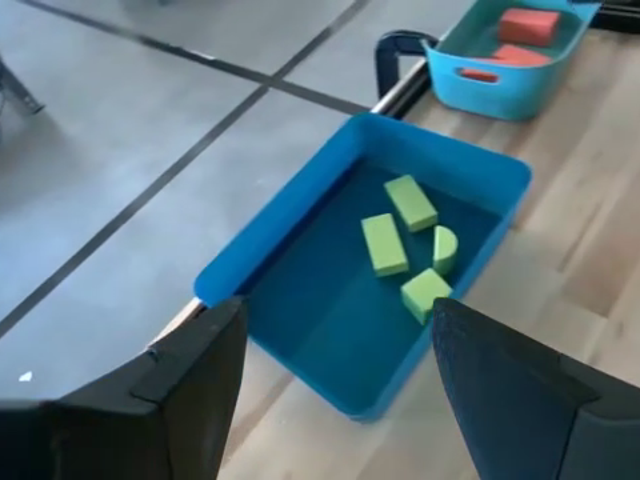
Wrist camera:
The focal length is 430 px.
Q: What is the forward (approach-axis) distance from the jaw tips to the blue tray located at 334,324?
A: around 9.7 in
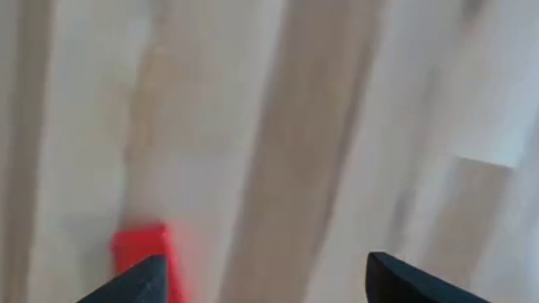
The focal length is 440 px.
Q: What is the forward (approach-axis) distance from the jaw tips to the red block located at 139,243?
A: around 3.1 in
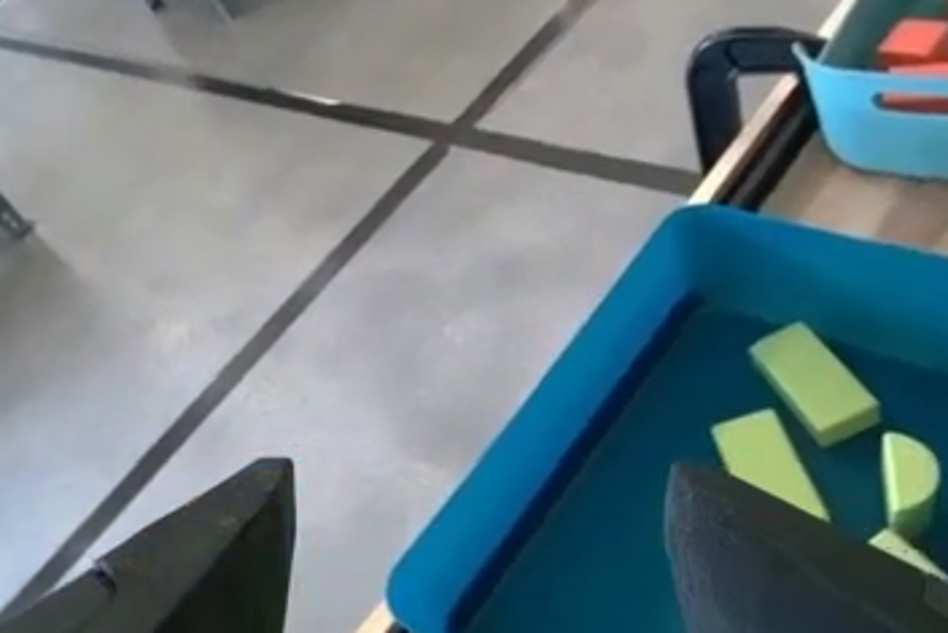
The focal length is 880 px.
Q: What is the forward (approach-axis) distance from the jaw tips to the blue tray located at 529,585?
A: around 10.1 in
